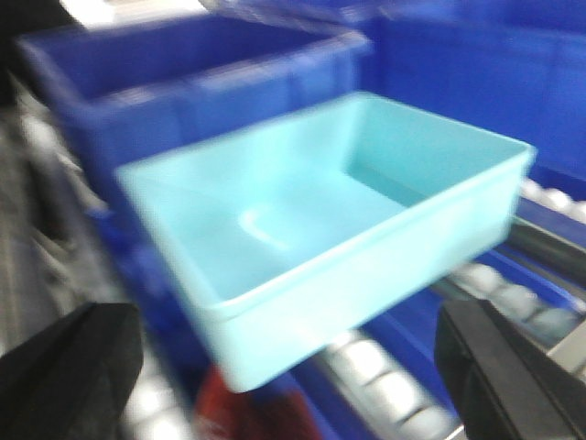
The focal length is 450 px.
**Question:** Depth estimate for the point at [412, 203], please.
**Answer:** 498 millimetres.

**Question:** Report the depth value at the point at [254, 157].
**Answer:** 511 millimetres.

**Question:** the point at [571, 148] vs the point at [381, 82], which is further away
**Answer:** The point at [381, 82].

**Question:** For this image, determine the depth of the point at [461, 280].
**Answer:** 473 millimetres.

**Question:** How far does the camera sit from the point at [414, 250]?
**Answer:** 360 millimetres.

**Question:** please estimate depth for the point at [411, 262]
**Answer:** 366 millimetres.

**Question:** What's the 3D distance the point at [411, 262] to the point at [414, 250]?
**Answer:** 12 millimetres.

